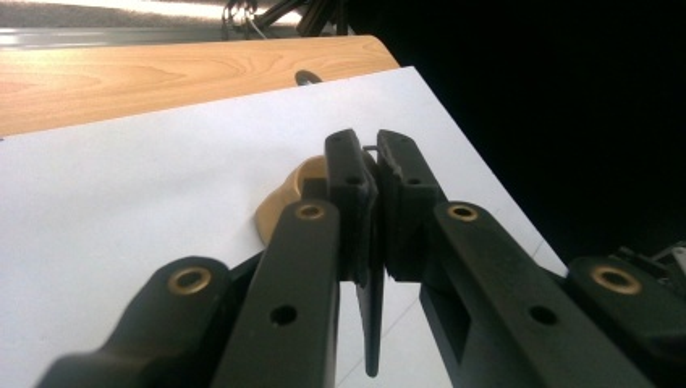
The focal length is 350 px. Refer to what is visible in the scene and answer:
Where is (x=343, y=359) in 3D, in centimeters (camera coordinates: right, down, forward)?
(0.2, 14.9, 31.3)

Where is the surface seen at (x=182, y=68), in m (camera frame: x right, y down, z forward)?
(-0.181, -0.142, 0.396)

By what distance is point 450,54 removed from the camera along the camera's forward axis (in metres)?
1.162

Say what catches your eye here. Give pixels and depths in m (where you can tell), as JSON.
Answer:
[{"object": "cup", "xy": [279, 204]}, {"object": "comb", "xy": [372, 324], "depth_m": 0.106}]

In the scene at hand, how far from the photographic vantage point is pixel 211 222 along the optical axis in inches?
12.12

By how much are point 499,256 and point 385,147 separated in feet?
0.169

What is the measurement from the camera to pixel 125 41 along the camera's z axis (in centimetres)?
111.4

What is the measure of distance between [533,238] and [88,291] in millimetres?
622

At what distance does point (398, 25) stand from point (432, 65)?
0.209 m

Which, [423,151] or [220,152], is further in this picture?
[423,151]

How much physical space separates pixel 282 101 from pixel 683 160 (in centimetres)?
105.4

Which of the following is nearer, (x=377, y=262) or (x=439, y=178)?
(x=377, y=262)

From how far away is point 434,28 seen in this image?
3.871 feet

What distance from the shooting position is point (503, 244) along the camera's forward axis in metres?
0.068

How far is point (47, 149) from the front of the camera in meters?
0.266

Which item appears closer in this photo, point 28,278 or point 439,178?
point 28,278

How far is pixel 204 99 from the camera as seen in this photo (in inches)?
15.44

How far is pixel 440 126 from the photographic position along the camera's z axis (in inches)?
23.95
